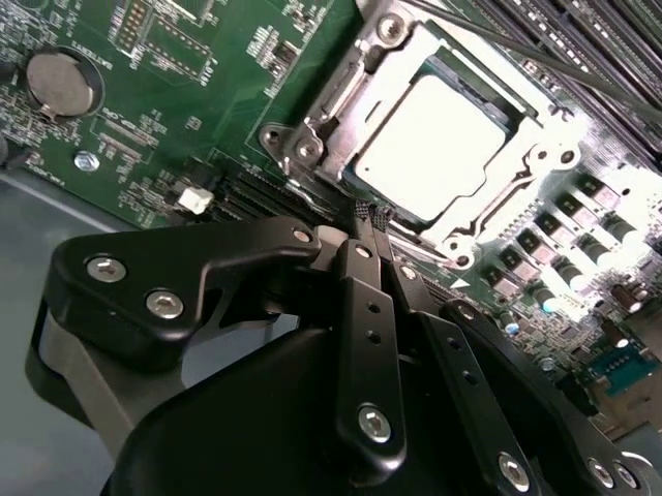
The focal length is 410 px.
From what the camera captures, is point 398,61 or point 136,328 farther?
point 398,61

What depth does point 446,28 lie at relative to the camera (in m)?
0.127

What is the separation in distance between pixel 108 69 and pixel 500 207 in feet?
0.484

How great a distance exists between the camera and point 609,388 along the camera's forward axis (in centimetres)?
20.7

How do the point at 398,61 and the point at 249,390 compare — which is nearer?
the point at 249,390

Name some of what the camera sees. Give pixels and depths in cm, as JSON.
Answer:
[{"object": "green motherboard", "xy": [177, 115], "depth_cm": 14.2}, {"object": "flat silver-grey cpu", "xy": [434, 140], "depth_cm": 14.1}]

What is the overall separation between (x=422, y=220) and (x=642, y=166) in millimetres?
87

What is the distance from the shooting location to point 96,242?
7.8cm

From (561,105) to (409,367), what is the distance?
111 millimetres

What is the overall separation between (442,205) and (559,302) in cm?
7.6

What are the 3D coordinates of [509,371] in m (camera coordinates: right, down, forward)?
(0.045, 0.032, 0.102)

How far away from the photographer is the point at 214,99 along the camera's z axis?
14.0 cm

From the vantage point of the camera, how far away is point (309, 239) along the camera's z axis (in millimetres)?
119

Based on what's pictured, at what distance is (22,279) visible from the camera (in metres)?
0.171

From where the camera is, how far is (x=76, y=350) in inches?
2.81

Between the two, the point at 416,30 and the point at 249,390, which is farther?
the point at 416,30

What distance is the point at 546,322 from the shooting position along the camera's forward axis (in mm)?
196

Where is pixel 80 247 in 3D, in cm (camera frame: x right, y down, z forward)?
(-4.6, 0.0, 7.5)
